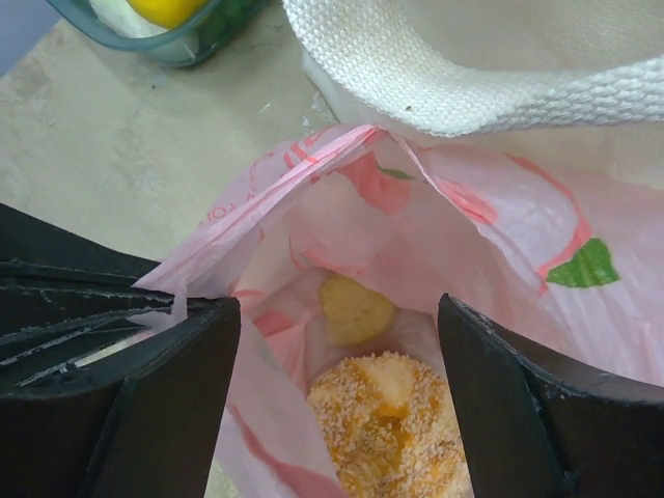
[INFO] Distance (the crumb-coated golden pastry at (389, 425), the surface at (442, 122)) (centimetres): 21.4
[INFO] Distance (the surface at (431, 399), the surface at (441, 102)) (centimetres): 20.3
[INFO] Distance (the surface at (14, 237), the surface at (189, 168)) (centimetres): 32.0
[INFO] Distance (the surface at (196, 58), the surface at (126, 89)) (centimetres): 9.9
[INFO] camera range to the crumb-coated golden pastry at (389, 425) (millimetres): 260
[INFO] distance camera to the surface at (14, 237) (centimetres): 10.1
